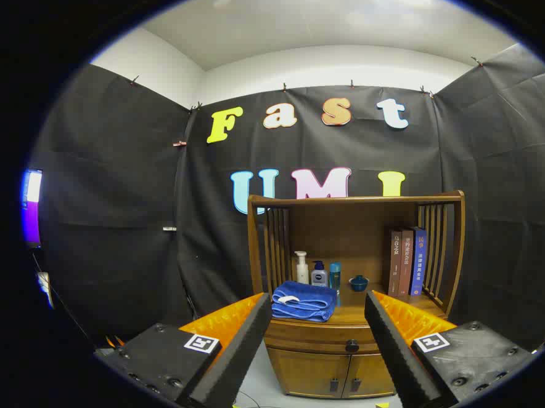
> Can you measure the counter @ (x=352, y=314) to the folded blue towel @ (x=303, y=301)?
About 154 mm.
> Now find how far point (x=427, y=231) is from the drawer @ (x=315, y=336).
About 543 mm.
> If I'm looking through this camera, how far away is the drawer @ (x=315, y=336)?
About 432 mm.
